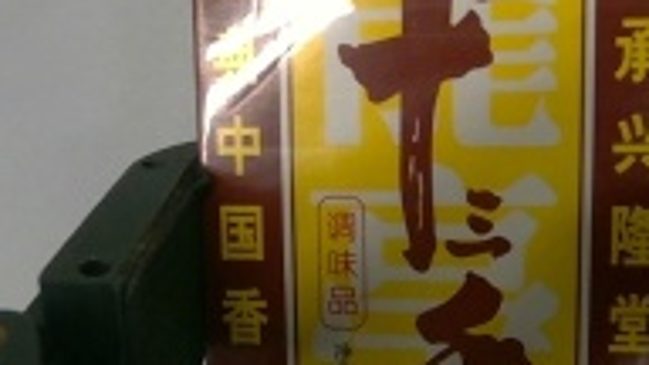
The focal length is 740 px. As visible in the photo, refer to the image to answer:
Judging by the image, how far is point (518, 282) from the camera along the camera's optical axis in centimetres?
8.8

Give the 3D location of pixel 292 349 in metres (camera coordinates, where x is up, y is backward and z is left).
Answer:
(-0.020, -0.091, 0.004)

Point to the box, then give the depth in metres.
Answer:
[434, 116], 0.087 metres

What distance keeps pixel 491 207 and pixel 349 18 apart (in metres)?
0.028

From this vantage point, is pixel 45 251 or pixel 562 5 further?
pixel 45 251

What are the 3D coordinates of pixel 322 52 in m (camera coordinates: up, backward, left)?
(0.016, -0.088, 0.000)

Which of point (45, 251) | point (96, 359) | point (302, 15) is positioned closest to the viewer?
point (96, 359)

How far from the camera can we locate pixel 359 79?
88mm

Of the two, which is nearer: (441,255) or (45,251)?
(441,255)

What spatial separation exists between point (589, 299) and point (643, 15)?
0.110ft

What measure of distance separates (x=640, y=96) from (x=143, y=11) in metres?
0.075

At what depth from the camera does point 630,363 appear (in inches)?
3.21

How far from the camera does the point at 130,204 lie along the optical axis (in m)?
0.077

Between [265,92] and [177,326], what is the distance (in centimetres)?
2.8

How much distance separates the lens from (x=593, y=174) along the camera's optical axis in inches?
3.31

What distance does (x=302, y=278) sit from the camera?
0.089 m

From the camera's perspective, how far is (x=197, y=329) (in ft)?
0.274

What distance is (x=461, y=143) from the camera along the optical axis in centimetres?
8.7
